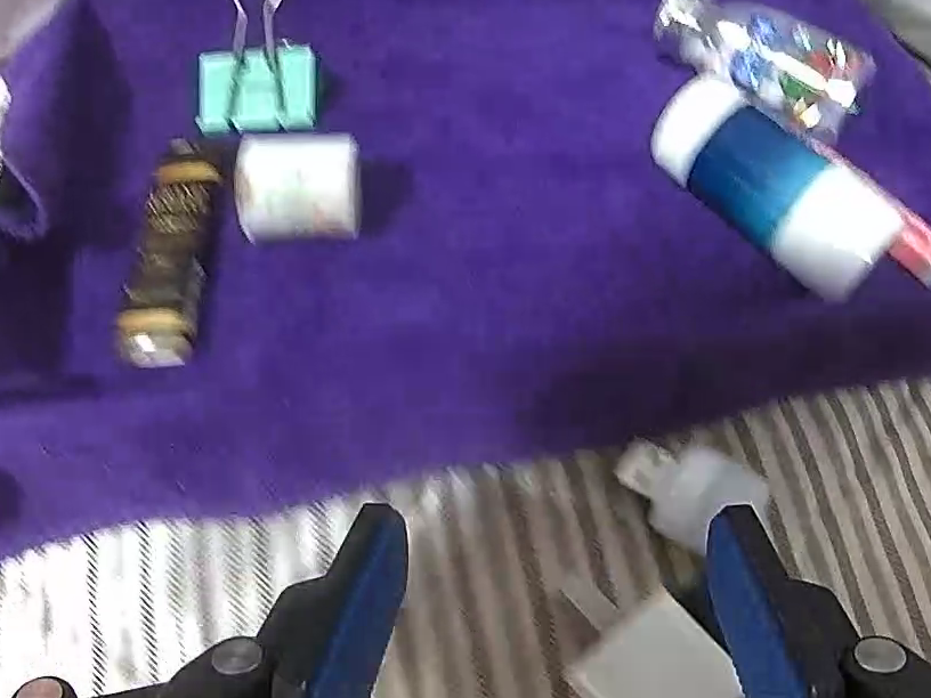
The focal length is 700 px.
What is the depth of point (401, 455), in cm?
15.2
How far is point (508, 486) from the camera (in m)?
0.168
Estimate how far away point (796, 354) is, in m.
0.166
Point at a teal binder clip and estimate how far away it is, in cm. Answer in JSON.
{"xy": [258, 87], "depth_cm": 21.1}
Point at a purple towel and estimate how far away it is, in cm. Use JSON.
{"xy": [454, 326], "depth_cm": 18.5}
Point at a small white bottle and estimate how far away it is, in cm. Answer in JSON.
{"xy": [699, 492], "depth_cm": 15.1}
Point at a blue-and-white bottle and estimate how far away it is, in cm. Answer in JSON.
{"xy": [768, 189], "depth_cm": 19.0}
